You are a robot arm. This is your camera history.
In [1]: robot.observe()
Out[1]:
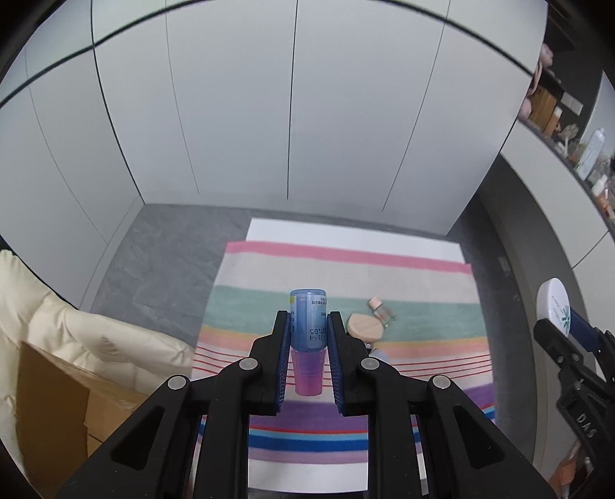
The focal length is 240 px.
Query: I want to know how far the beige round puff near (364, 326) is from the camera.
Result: 0.377 metres
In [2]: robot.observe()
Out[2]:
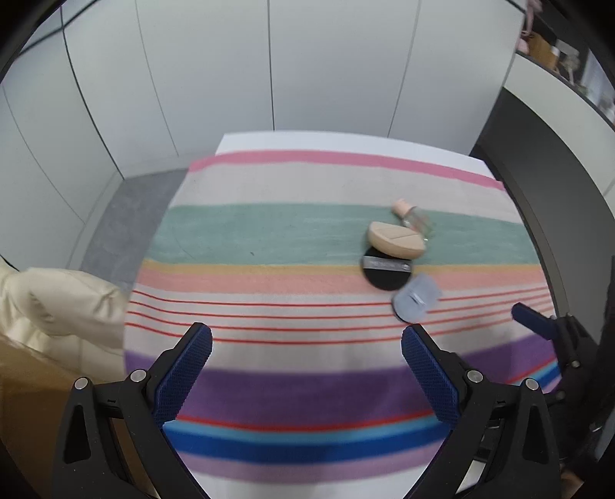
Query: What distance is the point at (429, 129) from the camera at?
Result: 0.784 metres
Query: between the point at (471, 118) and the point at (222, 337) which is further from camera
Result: The point at (471, 118)
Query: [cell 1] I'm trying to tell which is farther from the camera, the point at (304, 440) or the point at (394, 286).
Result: The point at (394, 286)
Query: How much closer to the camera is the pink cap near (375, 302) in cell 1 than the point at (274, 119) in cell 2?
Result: 0.385 metres
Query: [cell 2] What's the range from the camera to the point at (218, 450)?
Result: 0.150 metres
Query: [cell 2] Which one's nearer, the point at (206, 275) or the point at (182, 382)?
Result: The point at (182, 382)
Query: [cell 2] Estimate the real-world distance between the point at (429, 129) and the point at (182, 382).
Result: 1.086 metres
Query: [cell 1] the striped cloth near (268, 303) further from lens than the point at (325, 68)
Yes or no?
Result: No
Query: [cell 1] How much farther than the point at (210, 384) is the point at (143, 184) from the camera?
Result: 0.993 metres
